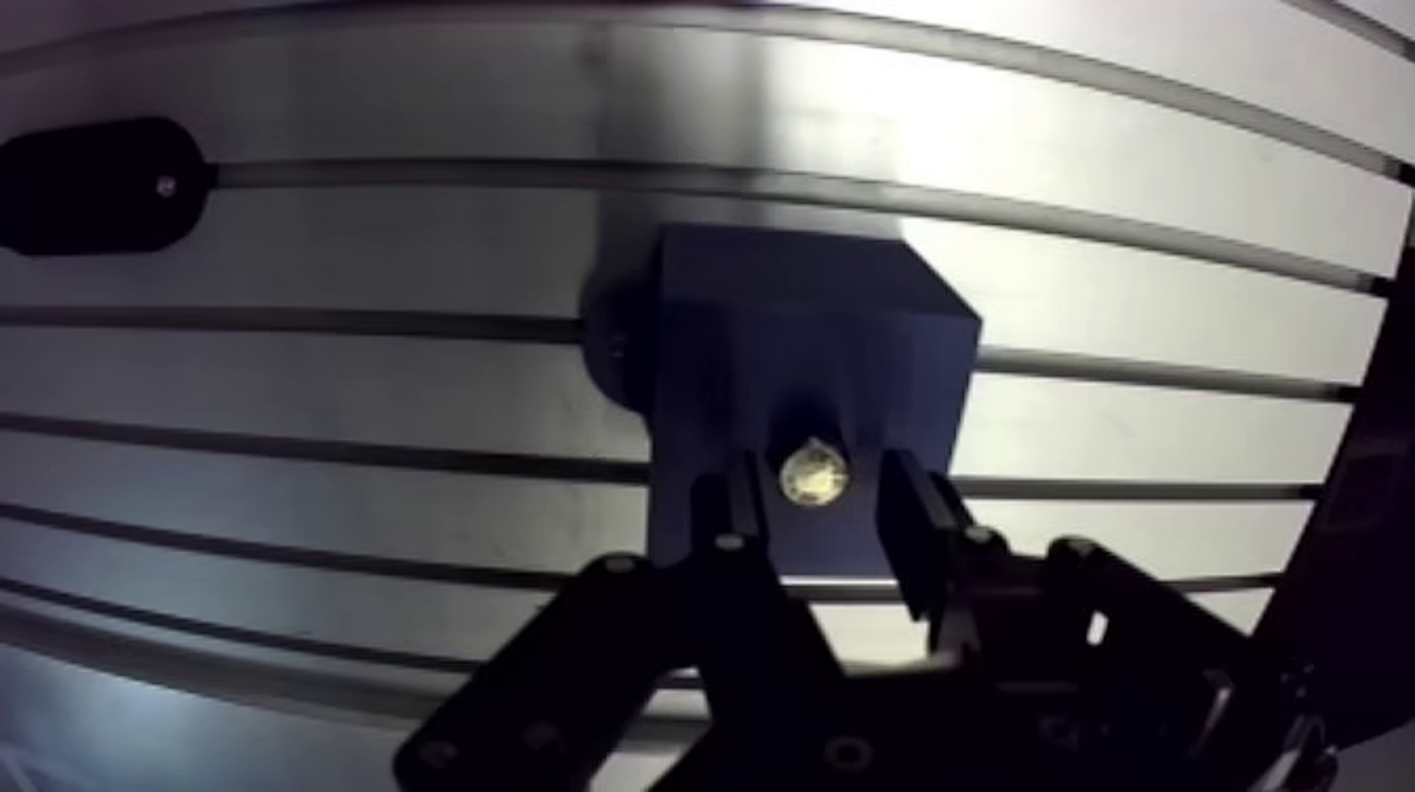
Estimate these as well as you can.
Could you tell me whether the bolt at (813, 477) would fit into a gap 3 centimeters wide?
(1) No
(2) Yes
2

What depth does the camera see the bolt at (813, 477) at?
(1) 8.3 centimeters
(2) 18.1 centimeters
(3) 3.8 centimeters
2

How far away does the dark blue cube-shaped block sit from the point where this was shot?
(1) 35.3 centimeters
(2) 8.9 centimeters
(3) 17.7 centimeters
3

